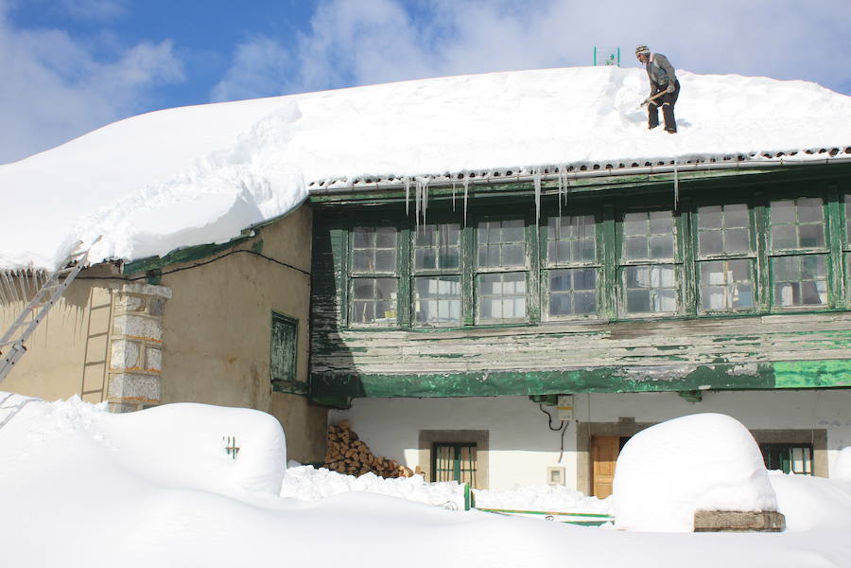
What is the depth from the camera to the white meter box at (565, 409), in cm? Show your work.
Opposite edges: (565, 395), (565, 421)
True span parallel to the image plane ≈ 33.1 cm
Span in the image = 421 - 395 = 26 px
Focal length ≈ 960 px
Depth = focal length * true span / span in the image = 960 * 33.1 / 26 = 1222.2 cm
